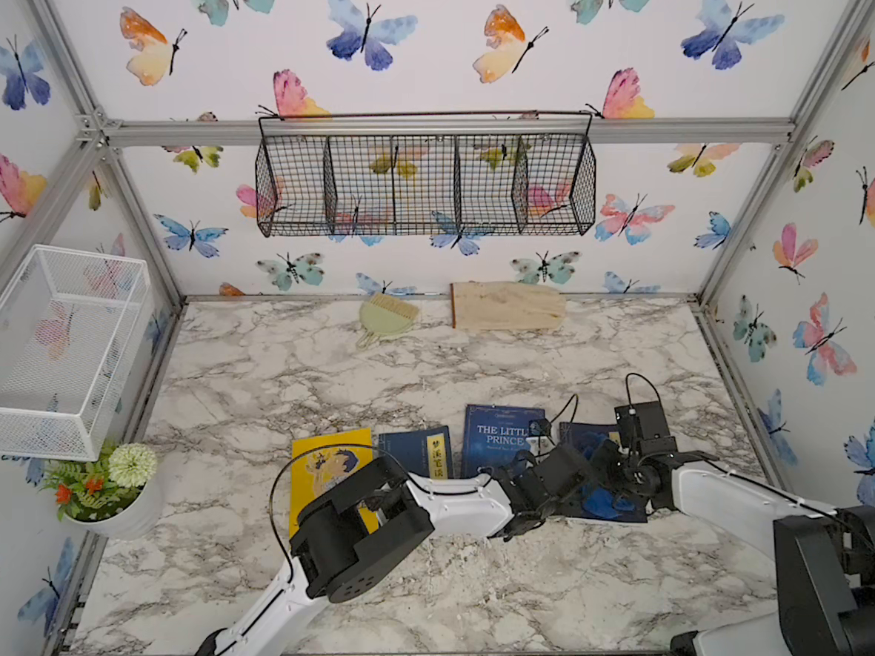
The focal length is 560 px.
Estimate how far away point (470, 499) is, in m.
0.634
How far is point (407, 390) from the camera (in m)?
1.082
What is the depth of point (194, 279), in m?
1.239
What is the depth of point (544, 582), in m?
0.854
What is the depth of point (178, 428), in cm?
102.6
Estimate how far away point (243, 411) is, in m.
1.053
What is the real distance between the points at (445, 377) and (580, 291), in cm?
40.3
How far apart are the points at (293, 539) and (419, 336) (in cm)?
64.8
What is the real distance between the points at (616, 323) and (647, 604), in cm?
57.1
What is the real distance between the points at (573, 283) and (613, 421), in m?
0.354
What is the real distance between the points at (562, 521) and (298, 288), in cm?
73.9
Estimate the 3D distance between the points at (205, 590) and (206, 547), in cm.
6.6
